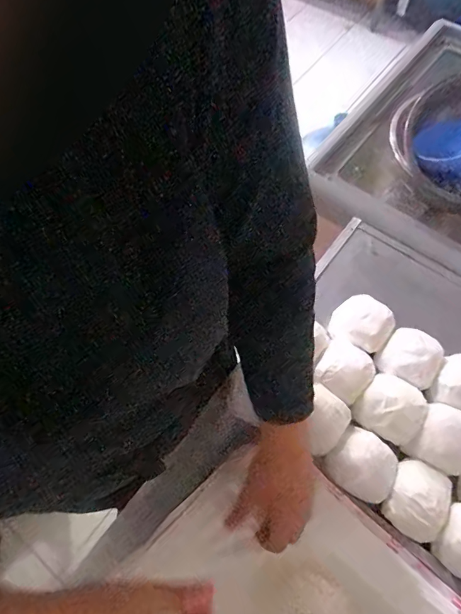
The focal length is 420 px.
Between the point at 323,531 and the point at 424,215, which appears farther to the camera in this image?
the point at 424,215

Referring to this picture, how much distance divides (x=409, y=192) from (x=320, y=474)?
0.514m

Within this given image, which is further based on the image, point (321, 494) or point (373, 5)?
point (373, 5)

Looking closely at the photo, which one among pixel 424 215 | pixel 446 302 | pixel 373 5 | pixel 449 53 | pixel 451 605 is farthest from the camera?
pixel 373 5

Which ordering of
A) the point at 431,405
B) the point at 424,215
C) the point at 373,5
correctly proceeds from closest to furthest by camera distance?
1. the point at 431,405
2. the point at 424,215
3. the point at 373,5

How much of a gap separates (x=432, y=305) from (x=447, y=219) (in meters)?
0.192

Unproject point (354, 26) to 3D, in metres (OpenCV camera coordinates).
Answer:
(0.580, -1.315, 1.975)

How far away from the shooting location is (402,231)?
687 mm

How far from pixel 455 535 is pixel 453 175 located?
0.517m

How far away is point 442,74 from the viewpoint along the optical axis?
0.885 meters

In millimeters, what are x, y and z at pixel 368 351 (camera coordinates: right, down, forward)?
(187, 61, 574)

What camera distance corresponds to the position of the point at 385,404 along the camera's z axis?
0.530 meters

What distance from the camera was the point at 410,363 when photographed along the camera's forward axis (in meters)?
0.551

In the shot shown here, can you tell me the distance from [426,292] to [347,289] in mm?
118

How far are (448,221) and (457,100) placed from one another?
0.273m

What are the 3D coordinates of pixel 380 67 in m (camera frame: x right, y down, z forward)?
(0.679, -1.087, 1.912)

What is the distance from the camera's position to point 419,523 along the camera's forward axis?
48.0 cm

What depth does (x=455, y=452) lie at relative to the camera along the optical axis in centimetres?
50.8

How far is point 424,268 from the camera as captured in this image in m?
0.664

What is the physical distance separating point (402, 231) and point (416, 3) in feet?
5.415

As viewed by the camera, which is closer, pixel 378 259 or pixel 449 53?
pixel 378 259

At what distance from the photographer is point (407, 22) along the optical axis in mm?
1810

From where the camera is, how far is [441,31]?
901 millimetres
